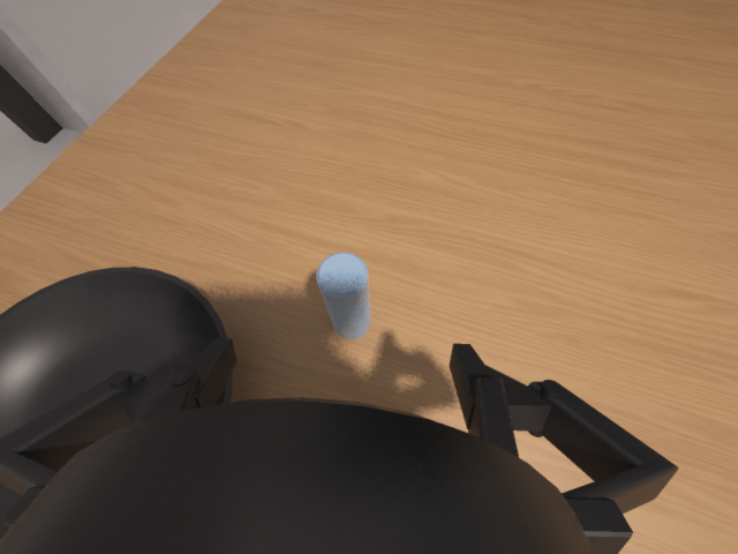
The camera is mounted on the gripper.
depth order the spot at [323, 25] vs the spot at [314, 204] - farther: spot at [323, 25]
the cylinder seen at [346, 293] depth estimate (cm): 13.1
estimated depth of the spot at [239, 283] (cm): 20.0
further back: the spot at [633, 104] or the spot at [459, 229]: spot at [633, 104]
